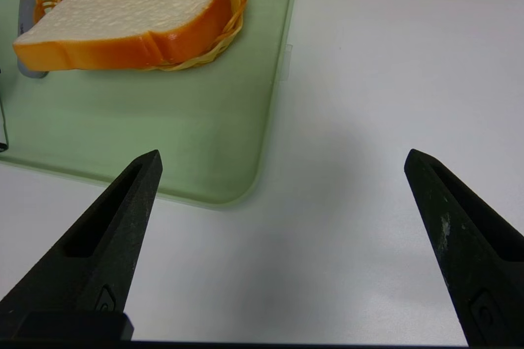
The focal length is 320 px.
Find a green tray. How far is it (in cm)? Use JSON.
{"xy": [88, 118], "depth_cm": 29.5}
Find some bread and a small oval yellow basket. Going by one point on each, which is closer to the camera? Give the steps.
Bread: at (104, 32), depth ≈ 19.9 cm
Small oval yellow basket: at (215, 47), depth ≈ 22.7 cm
Comparison: 19.9 < 22.7
Closer: bread
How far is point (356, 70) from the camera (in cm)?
24.2
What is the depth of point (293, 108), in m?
0.250
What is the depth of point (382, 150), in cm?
23.0
